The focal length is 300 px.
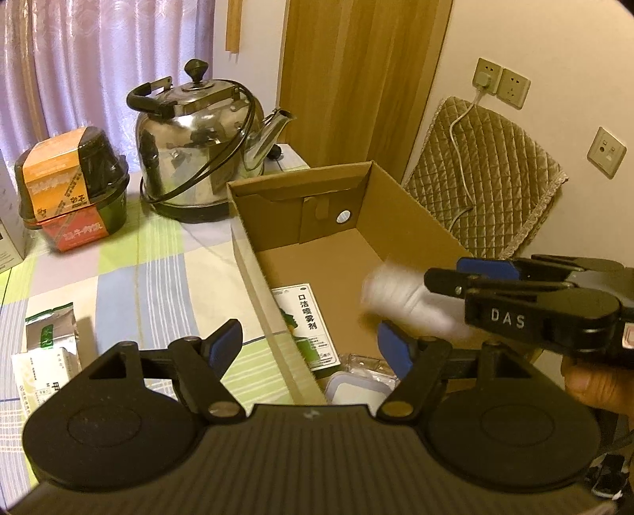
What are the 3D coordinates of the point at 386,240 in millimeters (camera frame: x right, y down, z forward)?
(110, -19, 430)

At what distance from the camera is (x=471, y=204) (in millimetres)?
707

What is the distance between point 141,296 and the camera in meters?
0.354

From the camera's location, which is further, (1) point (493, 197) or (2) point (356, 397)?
(1) point (493, 197)

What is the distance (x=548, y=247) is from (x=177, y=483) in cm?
84.9

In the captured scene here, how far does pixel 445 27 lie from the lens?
2.025ft

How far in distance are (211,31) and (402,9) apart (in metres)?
0.913

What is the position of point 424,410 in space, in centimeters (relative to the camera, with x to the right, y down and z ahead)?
(2.7, 3.8, 6.1)

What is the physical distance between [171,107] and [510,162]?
716 mm

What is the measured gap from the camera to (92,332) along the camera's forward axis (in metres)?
0.300

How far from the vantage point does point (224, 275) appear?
0.399 meters

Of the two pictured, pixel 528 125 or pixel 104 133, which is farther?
pixel 528 125

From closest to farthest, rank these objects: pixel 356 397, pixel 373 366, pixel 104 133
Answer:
pixel 356 397
pixel 373 366
pixel 104 133

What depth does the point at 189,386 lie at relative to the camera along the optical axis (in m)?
0.068

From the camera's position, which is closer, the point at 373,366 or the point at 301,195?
the point at 373,366

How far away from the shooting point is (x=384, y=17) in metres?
0.543

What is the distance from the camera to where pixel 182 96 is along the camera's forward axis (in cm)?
35.1

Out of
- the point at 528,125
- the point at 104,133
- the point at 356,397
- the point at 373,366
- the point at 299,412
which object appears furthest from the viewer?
the point at 528,125

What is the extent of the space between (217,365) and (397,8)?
32.66 inches

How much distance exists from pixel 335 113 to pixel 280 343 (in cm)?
63.8

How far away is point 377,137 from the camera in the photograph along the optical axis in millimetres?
825

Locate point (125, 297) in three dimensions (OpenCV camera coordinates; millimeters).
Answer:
(-257, 61, 346)

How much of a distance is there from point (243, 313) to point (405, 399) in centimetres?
32.1
